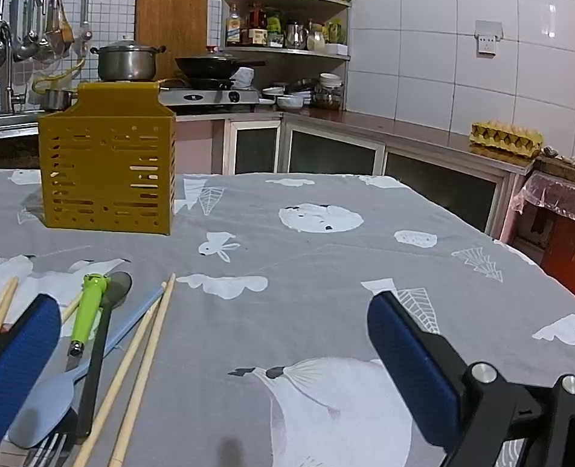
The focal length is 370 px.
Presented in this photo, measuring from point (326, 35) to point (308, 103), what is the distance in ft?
1.370

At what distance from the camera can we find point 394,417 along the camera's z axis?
0.667 feet

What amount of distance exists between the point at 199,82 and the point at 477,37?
4.515 feet

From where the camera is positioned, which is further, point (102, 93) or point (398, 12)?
point (398, 12)

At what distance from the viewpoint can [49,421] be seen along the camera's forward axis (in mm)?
156

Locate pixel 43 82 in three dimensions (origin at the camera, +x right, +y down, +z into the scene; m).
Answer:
(-1.049, -0.649, 1.270)

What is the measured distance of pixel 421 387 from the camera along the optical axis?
82mm

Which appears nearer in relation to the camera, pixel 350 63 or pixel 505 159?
pixel 505 159

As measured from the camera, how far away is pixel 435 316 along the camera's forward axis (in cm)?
30.5

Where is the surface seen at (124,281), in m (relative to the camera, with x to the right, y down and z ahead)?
(-0.131, 0.042, 0.282)

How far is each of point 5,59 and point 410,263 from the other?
5.314 ft

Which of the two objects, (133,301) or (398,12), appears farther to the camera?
(398,12)

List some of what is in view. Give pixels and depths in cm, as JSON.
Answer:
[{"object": "mustard-yellow slotted metal utensil holder", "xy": [107, 164], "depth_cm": 35.8}, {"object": "light-blue plastic spoon", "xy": [45, 411], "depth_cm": 16.1}, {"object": "grey quilted tablecloth", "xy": [332, 272], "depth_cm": 36.4}]

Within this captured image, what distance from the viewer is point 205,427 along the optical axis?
0.184m

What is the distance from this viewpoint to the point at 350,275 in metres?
0.361

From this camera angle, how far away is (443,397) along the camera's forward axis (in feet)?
0.236

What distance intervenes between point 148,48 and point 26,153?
639mm

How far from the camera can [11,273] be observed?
272mm
